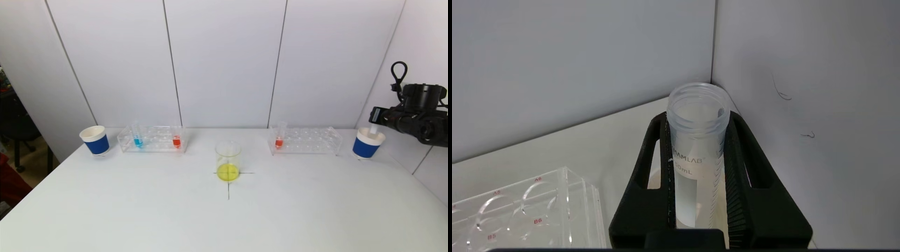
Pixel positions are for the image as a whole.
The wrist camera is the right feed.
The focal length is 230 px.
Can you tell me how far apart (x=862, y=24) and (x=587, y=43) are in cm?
22.7

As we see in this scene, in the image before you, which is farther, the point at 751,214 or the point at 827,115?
the point at 827,115

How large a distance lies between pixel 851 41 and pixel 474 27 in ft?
0.900

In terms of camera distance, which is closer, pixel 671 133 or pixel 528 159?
pixel 671 133

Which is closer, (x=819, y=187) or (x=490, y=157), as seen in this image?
(x=819, y=187)

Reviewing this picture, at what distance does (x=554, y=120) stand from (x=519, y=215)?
0.494 feet

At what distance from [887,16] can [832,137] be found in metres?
0.077

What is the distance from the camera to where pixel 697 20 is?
0.849 feet

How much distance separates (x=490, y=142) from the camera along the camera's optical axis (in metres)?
0.303

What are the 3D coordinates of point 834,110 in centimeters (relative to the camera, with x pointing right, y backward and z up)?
(9.8, -14.1, 1.1)

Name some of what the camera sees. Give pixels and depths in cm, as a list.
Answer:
- empty test tube [697, 140]: 14.7 cm

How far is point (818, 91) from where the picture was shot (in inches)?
5.85

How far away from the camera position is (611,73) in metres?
0.277

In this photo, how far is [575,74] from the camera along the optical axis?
262 millimetres

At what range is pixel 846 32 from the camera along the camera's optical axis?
4.60 inches

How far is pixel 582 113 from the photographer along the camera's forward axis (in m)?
0.317

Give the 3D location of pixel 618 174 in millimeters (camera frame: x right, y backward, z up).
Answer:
(-70, -271, -55)

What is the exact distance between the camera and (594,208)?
248mm
